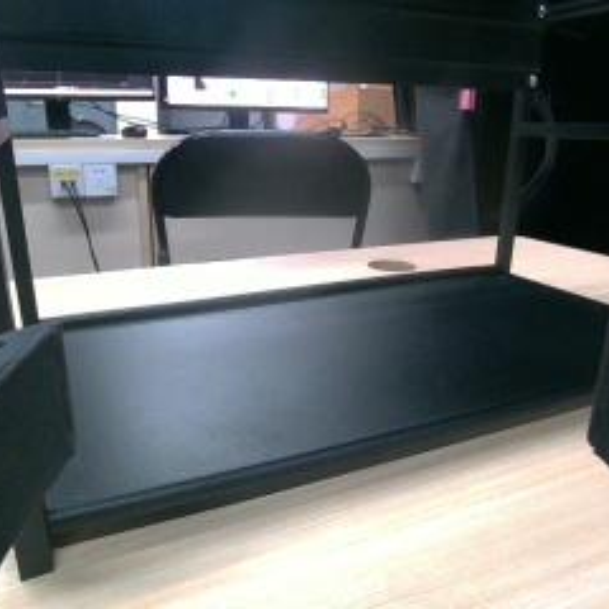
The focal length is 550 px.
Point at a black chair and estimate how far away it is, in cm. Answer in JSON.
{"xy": [260, 191], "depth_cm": 109.3}
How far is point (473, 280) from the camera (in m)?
0.46
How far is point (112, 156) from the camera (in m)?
1.50
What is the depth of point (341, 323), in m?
0.35
